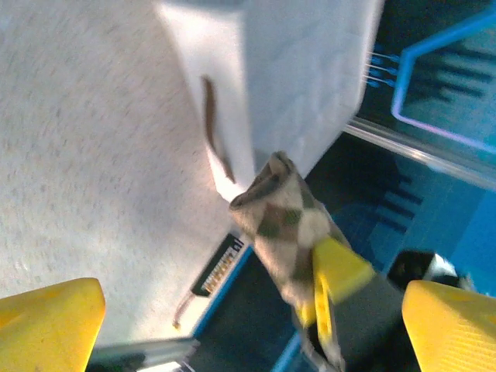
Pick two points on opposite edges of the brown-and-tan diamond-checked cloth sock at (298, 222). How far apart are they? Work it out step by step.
Real size ~ 5.4 cm
Endpoints: (256, 252), (323, 206)
Apparent size = sqrt((323 - 256)**2 + (252 - 206)**2) = 81 px
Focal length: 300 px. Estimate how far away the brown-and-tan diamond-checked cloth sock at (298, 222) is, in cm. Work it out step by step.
Distance from the camera = focal length * real size / apparent size = 300 * 5.4 / 81 = 20.0 cm
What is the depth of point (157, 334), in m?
0.59
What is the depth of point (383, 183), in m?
0.80
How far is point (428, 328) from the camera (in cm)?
8.0
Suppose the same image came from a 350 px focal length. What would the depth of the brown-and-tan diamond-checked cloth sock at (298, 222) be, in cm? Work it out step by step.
Distance from the camera = focal length * real size / apparent size = 350 * 5.4 / 81 = 23.3 cm
